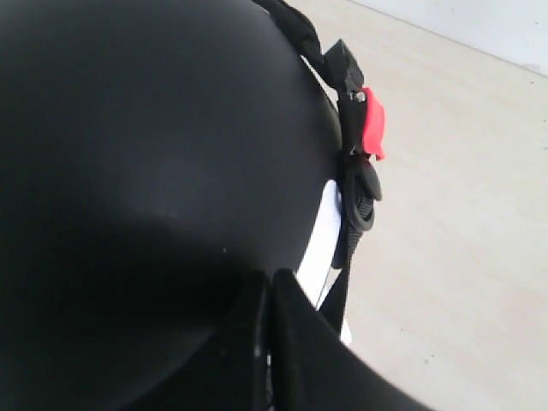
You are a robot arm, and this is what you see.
pixel (362, 35) to pixel (413, 19) straight line (cm):
7.1
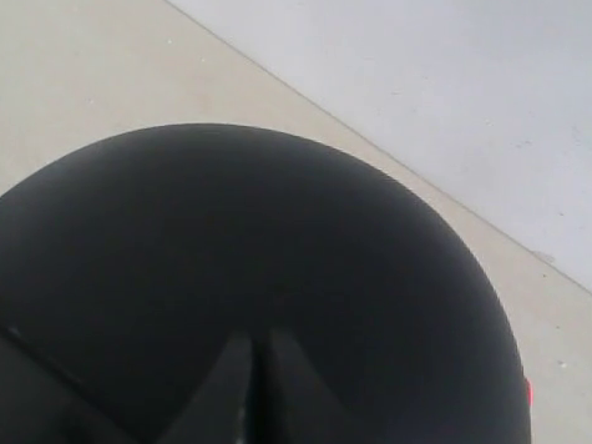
pixel (419, 75) to pixel (511, 206) straight line (cm):
16.1
